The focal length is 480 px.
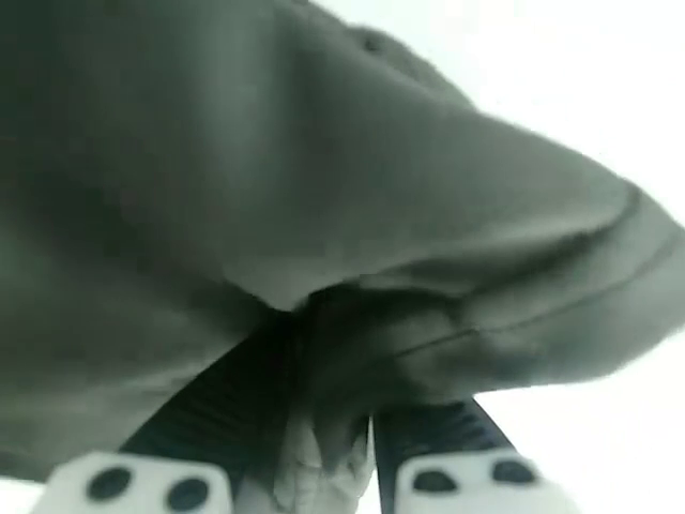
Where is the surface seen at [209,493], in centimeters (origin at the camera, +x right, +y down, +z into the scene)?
(-2.2, 3.5, 7.2)

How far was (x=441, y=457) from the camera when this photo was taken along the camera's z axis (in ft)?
0.26

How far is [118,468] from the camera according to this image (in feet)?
0.24

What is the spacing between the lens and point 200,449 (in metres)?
0.08

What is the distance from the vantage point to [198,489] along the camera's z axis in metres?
0.07

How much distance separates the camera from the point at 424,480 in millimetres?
75

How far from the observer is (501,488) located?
0.07 meters

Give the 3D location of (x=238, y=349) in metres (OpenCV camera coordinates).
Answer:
(-0.028, 0.022, 0.117)

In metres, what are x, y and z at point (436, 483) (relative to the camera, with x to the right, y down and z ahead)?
(0.013, 0.035, 0.074)

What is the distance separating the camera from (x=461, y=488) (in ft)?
0.24

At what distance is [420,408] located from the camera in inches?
3.77

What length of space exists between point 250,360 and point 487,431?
0.06 meters

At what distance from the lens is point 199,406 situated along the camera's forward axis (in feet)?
0.31
